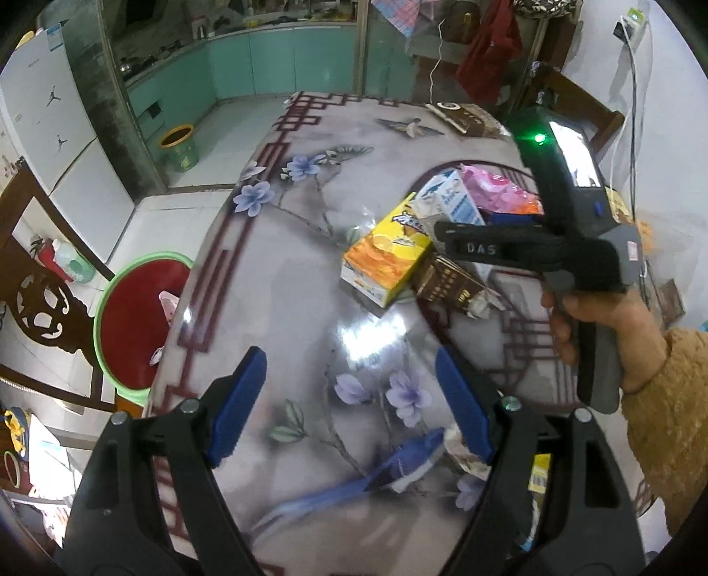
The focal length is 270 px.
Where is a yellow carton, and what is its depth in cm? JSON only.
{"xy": [382, 261], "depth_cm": 25.4}
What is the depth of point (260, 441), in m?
0.199
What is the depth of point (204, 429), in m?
0.064
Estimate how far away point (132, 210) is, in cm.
130.9
